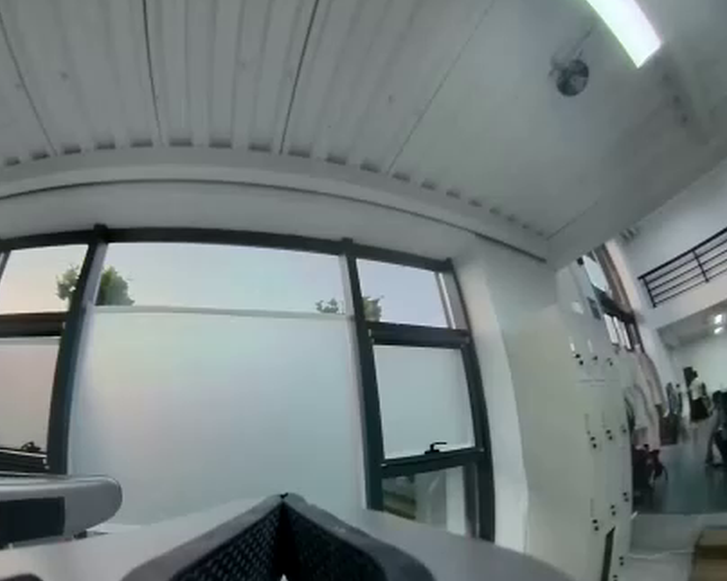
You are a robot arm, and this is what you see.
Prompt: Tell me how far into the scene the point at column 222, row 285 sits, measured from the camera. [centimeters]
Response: 150.1 cm

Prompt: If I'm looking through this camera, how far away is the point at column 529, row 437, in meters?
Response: 1.378 m

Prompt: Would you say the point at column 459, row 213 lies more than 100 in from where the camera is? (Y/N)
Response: N

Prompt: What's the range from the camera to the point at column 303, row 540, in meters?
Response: 0.069 m

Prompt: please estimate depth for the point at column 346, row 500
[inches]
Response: 46.4 in

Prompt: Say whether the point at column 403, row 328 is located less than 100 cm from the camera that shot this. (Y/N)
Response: N

